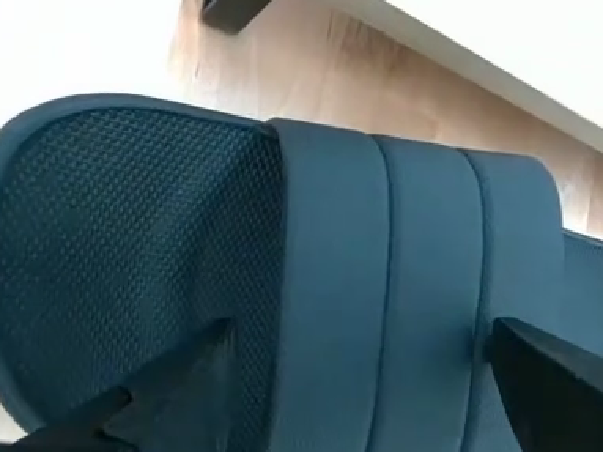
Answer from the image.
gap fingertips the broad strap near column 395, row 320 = 17 millimeters.
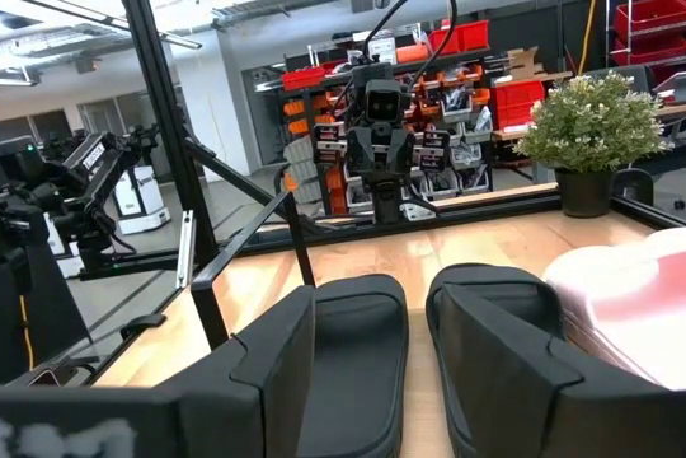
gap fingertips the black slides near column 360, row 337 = 230 millimeters.
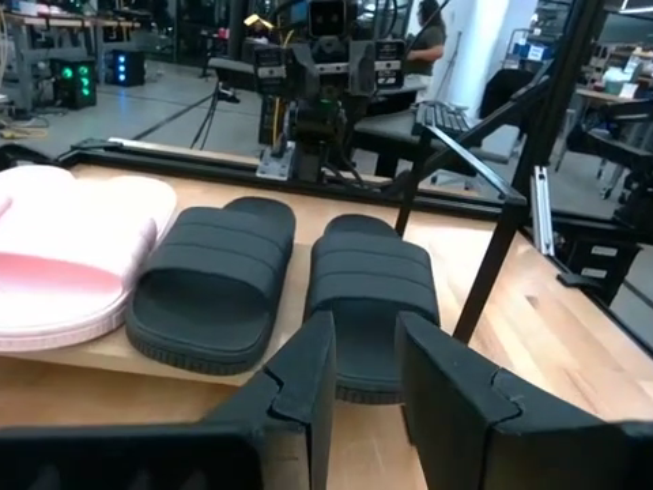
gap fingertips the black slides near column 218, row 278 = 181 millimeters.
